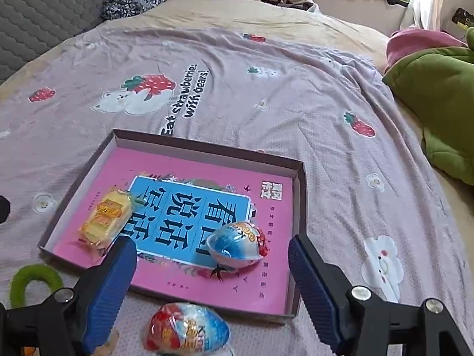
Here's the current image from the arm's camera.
- What's the length of the vector from the red egg toy seen at (188, 331) to the pink book seen at (173, 169)?
- 9.6 inches
- Would the blue egg toy seen at (237, 242) make it through a 5 inches-wide passage?
- Yes
- Looking at this photo, what's the depth of the yellow snack pack?
- 12.1 inches
- i need the depth for the shallow box tray
- 14.0 inches
